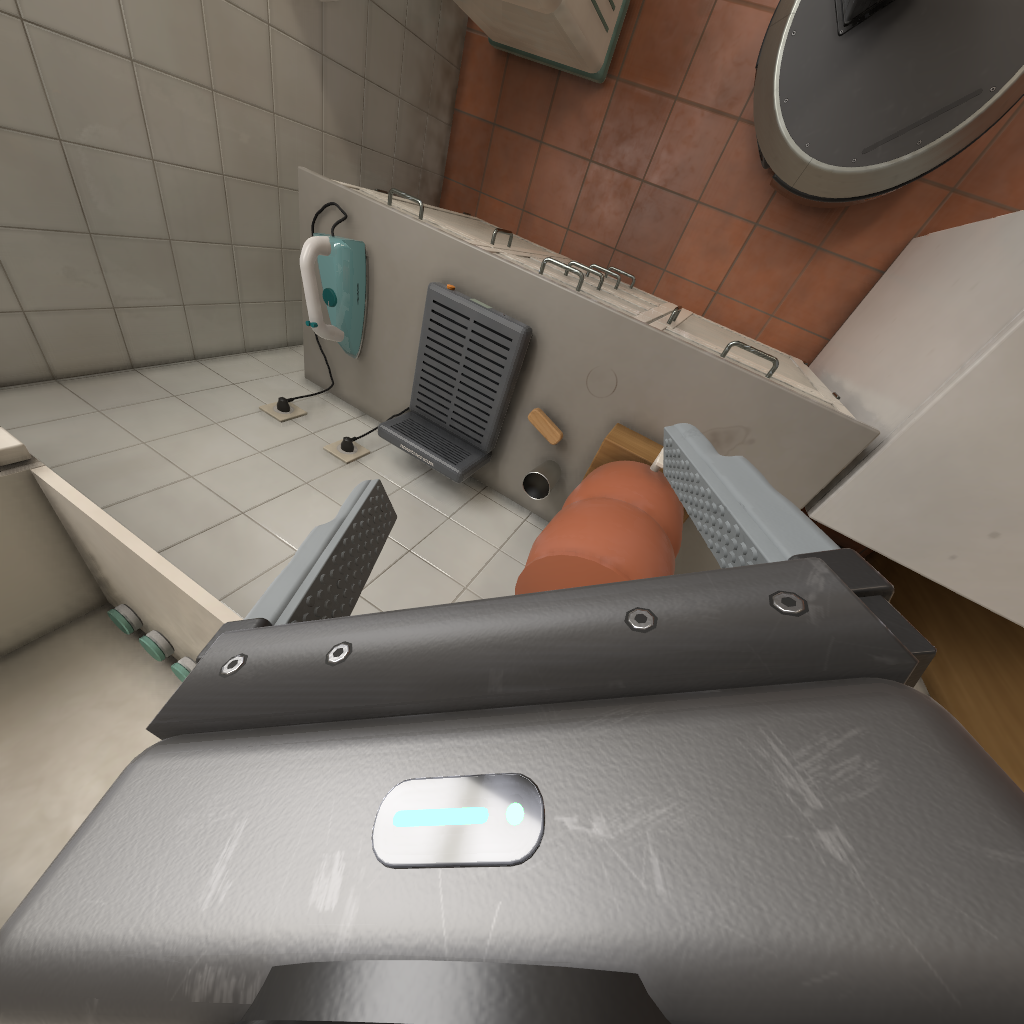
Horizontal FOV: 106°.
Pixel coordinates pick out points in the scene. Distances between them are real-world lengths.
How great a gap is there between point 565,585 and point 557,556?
0.130ft

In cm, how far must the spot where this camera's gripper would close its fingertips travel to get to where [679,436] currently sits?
6.0

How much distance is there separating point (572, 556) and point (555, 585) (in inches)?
1.96

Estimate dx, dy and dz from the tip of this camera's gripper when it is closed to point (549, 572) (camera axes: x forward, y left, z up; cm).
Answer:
(35.2, -4.7, -9.5)

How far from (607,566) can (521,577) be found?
5.07 inches

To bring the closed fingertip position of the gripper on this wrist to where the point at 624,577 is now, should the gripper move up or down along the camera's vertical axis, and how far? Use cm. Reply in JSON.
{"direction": "down", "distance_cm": 9.5}

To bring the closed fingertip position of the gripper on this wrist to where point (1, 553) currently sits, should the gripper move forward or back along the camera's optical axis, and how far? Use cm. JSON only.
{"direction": "forward", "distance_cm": 27.5}

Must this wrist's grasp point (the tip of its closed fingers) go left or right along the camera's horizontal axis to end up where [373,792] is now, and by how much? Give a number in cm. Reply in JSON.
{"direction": "left", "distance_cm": 1.9}

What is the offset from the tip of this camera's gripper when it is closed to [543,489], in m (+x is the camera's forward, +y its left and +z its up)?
(0.794, -0.076, 0.041)

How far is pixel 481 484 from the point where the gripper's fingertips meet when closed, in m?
0.942

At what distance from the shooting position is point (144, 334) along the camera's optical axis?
3.205 ft

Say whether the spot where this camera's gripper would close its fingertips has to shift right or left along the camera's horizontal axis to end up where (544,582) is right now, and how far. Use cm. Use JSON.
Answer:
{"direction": "right", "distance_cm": 4.1}

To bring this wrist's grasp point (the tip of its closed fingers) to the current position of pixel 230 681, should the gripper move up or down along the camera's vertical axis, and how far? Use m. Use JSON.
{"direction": "down", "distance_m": 0.044}

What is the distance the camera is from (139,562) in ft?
1.276

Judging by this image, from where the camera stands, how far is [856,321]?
1120 millimetres

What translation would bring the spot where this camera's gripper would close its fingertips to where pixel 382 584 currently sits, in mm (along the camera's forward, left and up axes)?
(592, 256, -156)

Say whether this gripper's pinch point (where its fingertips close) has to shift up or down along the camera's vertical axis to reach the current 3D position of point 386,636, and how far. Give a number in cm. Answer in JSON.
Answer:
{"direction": "down", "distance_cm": 3.6}

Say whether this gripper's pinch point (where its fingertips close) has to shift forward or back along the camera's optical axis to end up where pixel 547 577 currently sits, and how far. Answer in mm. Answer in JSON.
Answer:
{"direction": "forward", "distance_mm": 356}

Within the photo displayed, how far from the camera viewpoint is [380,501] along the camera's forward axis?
0.150 meters

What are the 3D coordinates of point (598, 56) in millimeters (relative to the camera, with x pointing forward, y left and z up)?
(1120, -255, 1342)
